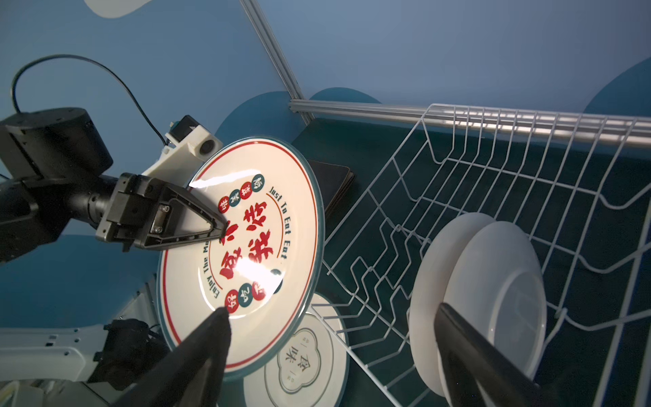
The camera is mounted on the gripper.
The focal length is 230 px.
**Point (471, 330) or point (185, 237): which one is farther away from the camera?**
point (185, 237)

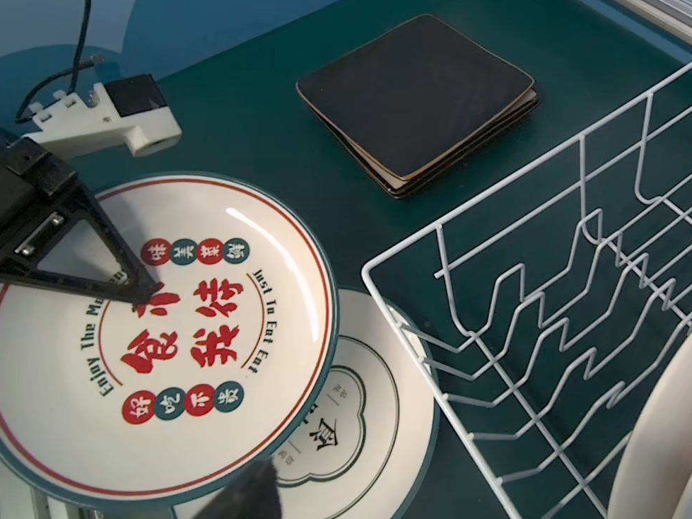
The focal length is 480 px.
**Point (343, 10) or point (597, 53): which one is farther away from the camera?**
point (343, 10)

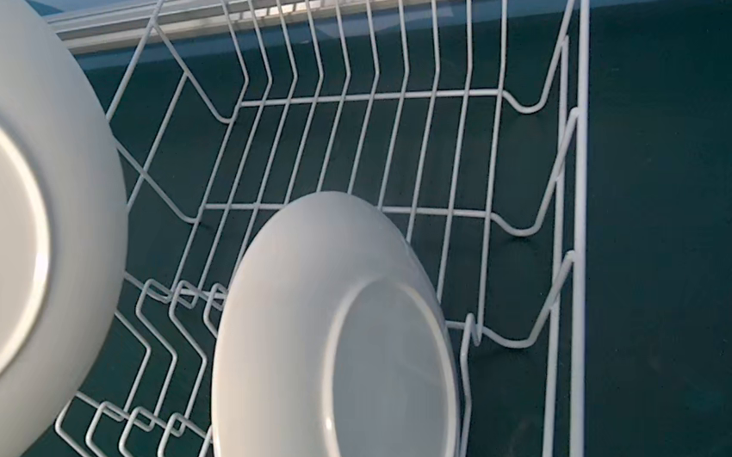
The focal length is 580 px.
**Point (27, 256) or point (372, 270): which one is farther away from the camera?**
point (372, 270)

